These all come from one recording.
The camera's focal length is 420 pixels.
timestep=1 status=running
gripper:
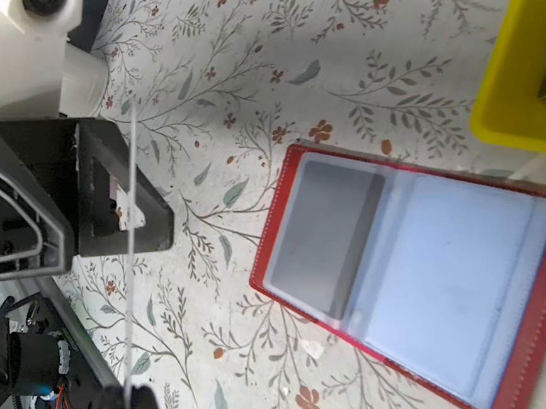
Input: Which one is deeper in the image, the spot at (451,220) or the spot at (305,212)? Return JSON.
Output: {"result": "spot at (305,212)"}
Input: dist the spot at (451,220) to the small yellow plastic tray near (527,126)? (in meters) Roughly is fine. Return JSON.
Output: {"result_m": 0.05}
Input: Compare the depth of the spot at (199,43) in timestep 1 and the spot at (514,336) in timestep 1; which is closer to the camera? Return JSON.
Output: {"result": "spot at (514,336) in timestep 1"}
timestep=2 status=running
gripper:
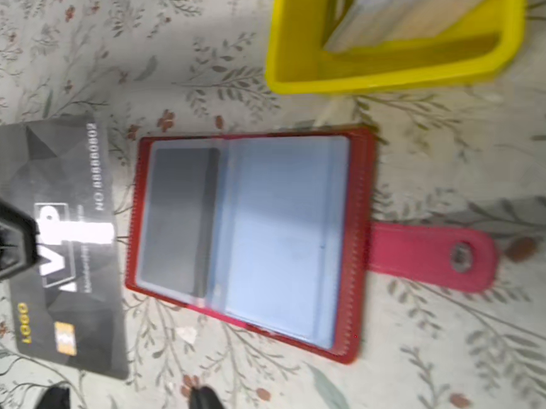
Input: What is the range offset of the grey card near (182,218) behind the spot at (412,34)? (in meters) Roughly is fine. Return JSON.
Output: {"result_m": 0.05}
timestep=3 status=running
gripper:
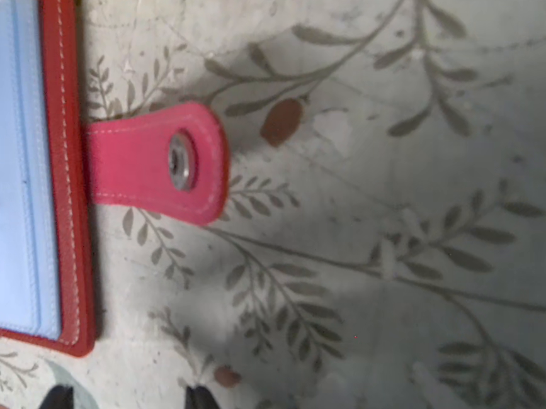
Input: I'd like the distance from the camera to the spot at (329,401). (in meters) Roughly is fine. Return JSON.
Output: {"result_m": 0.11}
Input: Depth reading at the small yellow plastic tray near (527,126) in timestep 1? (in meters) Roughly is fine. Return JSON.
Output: {"result_m": 0.24}
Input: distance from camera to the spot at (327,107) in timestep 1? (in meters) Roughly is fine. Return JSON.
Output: {"result_m": 0.33}
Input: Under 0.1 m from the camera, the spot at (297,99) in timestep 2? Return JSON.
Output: {"result": false}
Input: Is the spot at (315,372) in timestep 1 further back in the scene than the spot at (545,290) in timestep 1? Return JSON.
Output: {"result": true}
